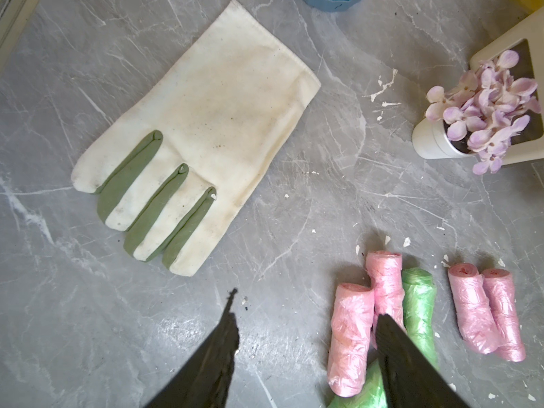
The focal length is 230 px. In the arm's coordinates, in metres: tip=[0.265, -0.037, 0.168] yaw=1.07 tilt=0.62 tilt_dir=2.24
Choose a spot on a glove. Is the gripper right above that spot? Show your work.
Glove: pixel (176, 165)
Where the gripper would land: (264, 261)
Gap right in the image: about -0.088 m
Gap up in the image: about 0.093 m
Image right, in the arm's axes = (cos(yaw), sin(yaw)) = (cos(1.07), sin(1.07)) = (0.480, 0.877)
Image up, in the arm's axes = (-sin(yaw), cos(yaw)) = (-0.877, 0.480)
Move = gap right * image right + gap up * image up = -0.088 * (0.480, 0.877) + 0.093 * (-0.877, 0.480) = (-0.124, -0.033) m
Target = tip + move = (0.265, -0.037) + (-0.124, -0.033) = (0.141, -0.070) m
Length of the move = sqrt((-0.124)^2 + (-0.033)^2) = 0.128 m
Lined up (within 0.02 m)? 0.128 >= 0.02, so no
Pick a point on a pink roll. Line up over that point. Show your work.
Pink roll: pixel (355, 296)
Where the gripper would land: (264, 261)
Gap right in the image: about 0.090 m
Gap up in the image: about -0.033 m
Image right, in the arm's axes = (cos(yaw), sin(yaw)) = (cos(1.07), sin(1.07)) = (0.480, 0.877)
Image up, in the arm's axes = (-sin(yaw), cos(yaw)) = (-0.877, 0.480)
Move = gap right * image right + gap up * image up = 0.090 * (0.480, 0.877) + (-0.033) * (-0.877, 0.480) = (0.072, 0.063) m
Target = tip + move = (0.265, -0.037) + (0.072, 0.063) = (0.337, 0.026) m
Length of the move = sqrt(0.072^2 + 0.063^2) = 0.096 m
Lined up before the move (within 0.02 m)? 0.096 >= 0.02, so no
